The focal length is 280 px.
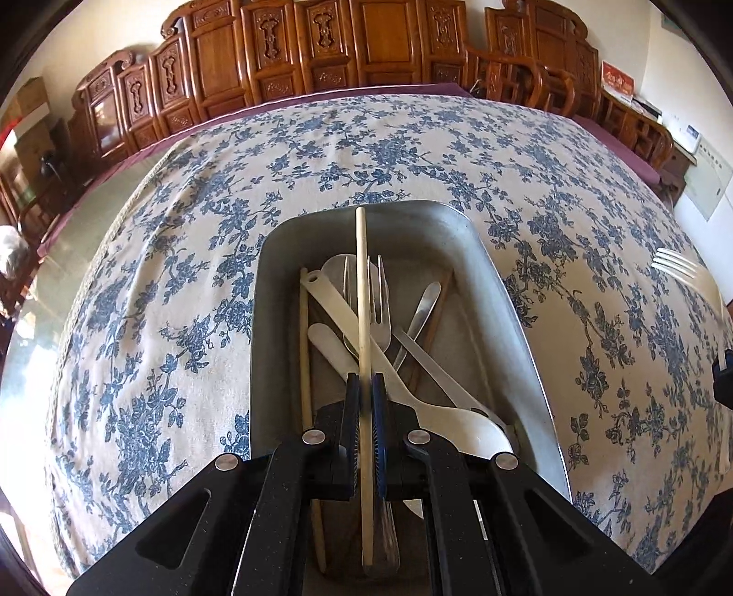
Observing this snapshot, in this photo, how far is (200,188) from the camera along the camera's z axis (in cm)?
29.5

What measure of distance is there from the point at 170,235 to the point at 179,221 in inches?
0.87

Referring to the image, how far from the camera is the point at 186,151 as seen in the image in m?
0.38

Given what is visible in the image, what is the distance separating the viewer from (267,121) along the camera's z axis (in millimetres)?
412

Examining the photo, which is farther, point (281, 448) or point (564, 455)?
point (564, 455)

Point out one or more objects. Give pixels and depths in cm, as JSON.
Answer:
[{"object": "metal tray", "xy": [500, 293], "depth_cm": 12.5}]

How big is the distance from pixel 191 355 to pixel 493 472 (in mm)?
194

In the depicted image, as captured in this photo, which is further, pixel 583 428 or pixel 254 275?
pixel 254 275

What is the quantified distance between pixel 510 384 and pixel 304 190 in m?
0.25

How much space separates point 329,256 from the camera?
0.612 feet

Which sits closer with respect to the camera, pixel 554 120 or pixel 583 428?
pixel 583 428

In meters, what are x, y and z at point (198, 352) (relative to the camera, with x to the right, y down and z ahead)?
(-0.119, 0.029, 0.174)

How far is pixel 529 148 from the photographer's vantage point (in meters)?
0.32

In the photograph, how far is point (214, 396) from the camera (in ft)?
0.51

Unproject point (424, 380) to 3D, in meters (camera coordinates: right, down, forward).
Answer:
(0.033, 0.039, 0.155)

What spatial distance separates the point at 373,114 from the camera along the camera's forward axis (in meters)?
0.38

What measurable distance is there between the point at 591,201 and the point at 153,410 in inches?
19.48

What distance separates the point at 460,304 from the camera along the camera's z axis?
0.590 feet
